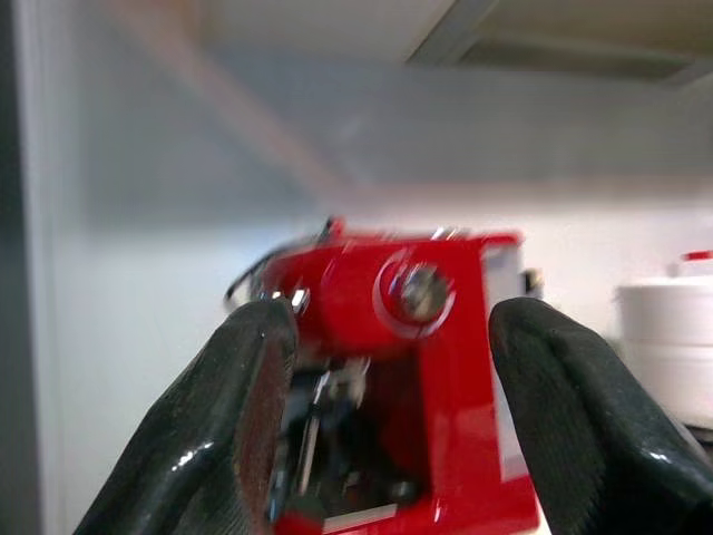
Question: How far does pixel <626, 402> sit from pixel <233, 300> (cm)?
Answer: Roughly 42.7 centimeters.

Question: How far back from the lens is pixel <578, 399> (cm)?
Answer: Somewhere near 6.4 centimeters.

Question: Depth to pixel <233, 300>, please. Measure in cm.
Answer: Depth: 45.6 centimeters.

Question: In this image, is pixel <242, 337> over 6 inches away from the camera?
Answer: no

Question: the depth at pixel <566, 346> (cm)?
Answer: I'd say 7.2 centimeters.

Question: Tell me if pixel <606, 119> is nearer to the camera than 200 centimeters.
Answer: yes

